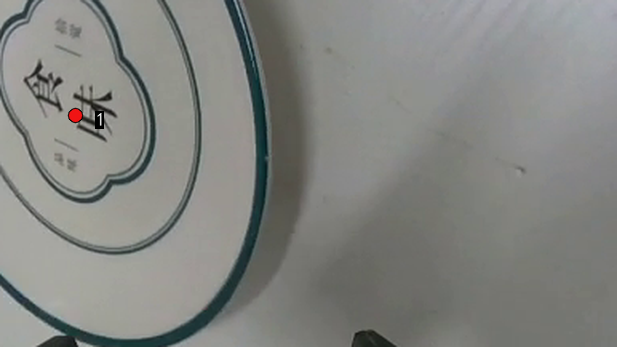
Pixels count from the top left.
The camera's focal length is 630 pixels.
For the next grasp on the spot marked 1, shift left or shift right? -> Left, judging by the image.
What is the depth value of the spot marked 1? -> I'd say 228 millimetres.
